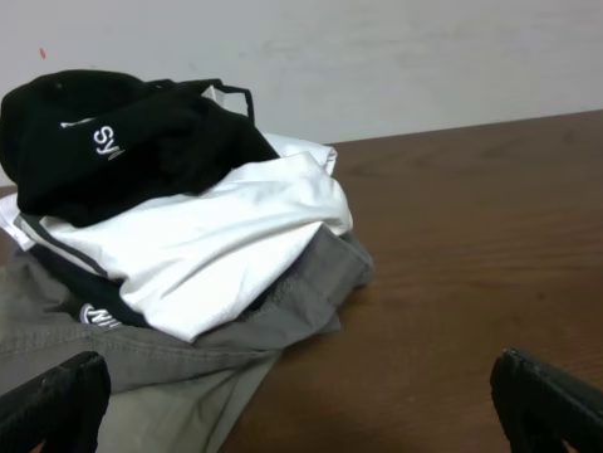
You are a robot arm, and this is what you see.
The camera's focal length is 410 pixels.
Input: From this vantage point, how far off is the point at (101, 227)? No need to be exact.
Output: roughly 25 cm
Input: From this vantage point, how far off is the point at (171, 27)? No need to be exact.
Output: roughly 51 cm
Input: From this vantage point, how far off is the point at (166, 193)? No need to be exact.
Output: roughly 27 cm
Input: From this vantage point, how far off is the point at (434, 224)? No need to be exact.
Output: roughly 43 cm
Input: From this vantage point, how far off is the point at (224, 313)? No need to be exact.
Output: roughly 25 cm
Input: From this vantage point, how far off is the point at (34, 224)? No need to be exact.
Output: roughly 25 cm
